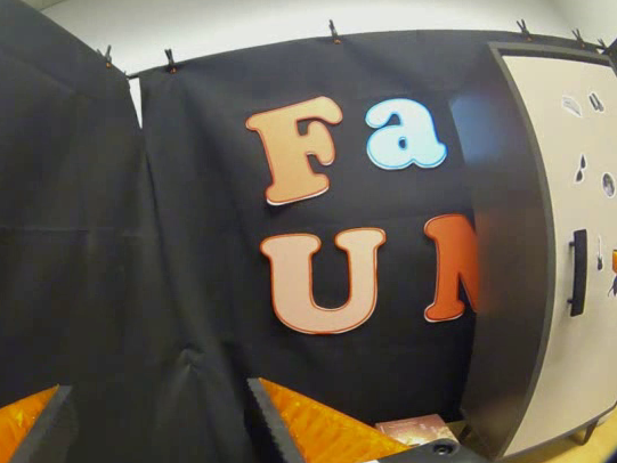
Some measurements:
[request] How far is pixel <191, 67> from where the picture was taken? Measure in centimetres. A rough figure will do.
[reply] 111 centimetres
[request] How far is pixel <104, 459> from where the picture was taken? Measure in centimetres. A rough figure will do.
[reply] 58 centimetres
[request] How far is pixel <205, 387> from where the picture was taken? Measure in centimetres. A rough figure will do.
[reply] 101 centimetres
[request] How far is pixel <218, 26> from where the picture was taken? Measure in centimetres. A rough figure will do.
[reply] 144 centimetres
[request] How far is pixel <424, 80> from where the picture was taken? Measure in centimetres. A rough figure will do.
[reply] 103 centimetres
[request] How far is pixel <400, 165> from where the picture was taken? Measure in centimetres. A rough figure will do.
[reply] 102 centimetres
